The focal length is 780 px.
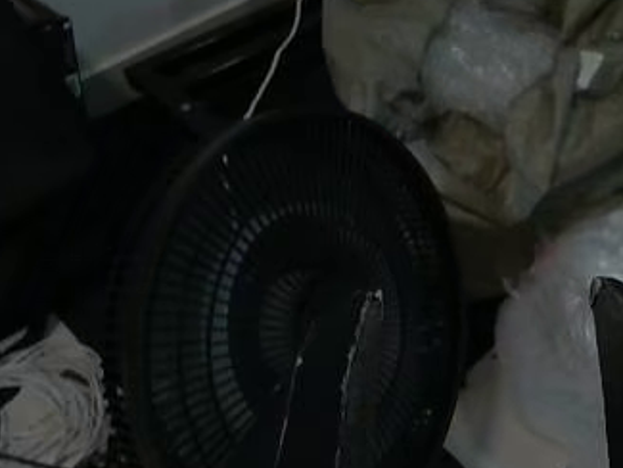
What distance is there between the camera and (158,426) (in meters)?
0.485

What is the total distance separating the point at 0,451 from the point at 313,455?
1.103 meters

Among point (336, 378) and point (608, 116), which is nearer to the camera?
point (336, 378)

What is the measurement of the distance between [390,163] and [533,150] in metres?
0.213

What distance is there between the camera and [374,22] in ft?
2.880

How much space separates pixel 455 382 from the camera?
2.254 ft

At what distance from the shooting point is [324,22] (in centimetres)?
92.6

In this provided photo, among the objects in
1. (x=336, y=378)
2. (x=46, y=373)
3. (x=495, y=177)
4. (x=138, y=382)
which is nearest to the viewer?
(x=336, y=378)

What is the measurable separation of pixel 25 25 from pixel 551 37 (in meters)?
0.637

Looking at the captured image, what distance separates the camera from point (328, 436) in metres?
0.080

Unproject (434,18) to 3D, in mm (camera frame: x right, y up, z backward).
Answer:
(142, 247, -884)

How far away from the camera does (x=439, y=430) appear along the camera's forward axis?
678 mm

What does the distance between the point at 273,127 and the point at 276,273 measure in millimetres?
105

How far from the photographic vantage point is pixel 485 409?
101.1cm

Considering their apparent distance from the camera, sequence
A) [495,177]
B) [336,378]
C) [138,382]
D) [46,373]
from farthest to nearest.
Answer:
[46,373], [495,177], [138,382], [336,378]

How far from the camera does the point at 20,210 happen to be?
106.6cm

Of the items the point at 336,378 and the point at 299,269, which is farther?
the point at 299,269

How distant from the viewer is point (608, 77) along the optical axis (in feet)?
2.590

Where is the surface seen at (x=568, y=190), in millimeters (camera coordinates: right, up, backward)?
(294, 49, -865)

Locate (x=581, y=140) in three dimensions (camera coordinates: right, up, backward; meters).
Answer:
(0.284, 0.097, -0.791)

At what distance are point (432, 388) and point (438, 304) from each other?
2.91 inches

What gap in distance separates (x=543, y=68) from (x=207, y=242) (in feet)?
1.606

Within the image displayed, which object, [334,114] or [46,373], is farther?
[46,373]
